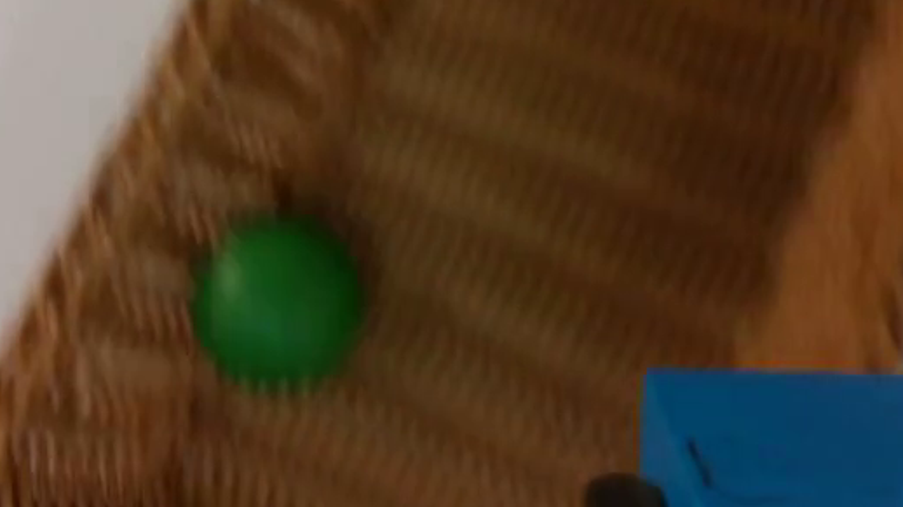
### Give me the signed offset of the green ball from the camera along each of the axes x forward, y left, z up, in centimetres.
(26.1, 4.9, -0.9)

